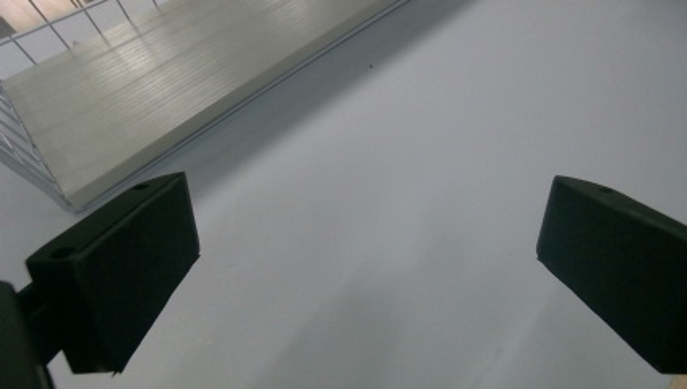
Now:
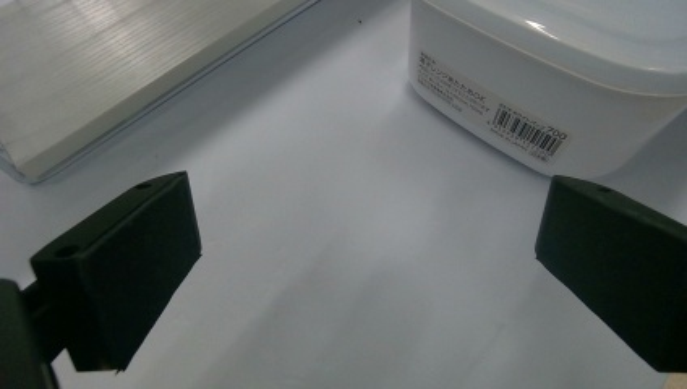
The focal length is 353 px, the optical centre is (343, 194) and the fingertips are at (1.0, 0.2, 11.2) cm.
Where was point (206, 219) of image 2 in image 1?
[229, 244]
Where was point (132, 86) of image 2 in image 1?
[166, 126]
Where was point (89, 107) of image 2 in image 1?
[130, 144]
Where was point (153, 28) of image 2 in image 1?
[187, 73]
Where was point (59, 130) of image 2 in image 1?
[102, 164]
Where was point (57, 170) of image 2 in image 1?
[98, 200]
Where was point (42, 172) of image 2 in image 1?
[86, 202]
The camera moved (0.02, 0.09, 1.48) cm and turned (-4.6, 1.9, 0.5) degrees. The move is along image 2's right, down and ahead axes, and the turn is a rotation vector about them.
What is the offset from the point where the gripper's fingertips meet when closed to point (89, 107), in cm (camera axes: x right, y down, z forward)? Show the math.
Same point in image 1: (130, 144)
Lens distortion: small
Without the rotation = (130, 144) rotated by (4.6, -1.9, -0.5) degrees = (110, 115)
Shift in x = 110 - 89 = 21 px
Pixels from centre = 110 - 343 = -233 px
Depth = (focal length × move right - pixels from centre × move ahead) / shift = (353 × 0.02 - (-233) × 1.48) / 21 = (7.06 - (-344.84)) / 21 = 351.9 / 21 = 16.8 cm
Right of the camera = (x - centre x) × depth / focal length = (89 - 343) × 16.8 / 353 = -12.1 cm
Down from the camera = (y - centre y) × depth / focal length = (107 - 194) × 16.8 / 353 = -4.1 cm
Offset = (right, down, depth) - fingertips = (-12.1, -4.1, 16.8) - (1.0, 0.2, 11.2) = (-13.1, -4.3, 5.6) cm
Is that point where the fingertips would close? no
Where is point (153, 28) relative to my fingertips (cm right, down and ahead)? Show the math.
Same point in image 1: (187, 73)
Lens distortion: small, but the parallax is too slight for a reliable depth
Depth ≈ 20.8 cm
Right of the camera ≈ -11.4 cm
Down from the camera ≈ -9.9 cm
Offset = (right, down, depth) - fingertips = (-11.4, -9.9, 20.8) - (1.0, 0.2, 11.2) = (-12.4, -10.1, 9.6) cm
Is that point where the fingertips would close? no
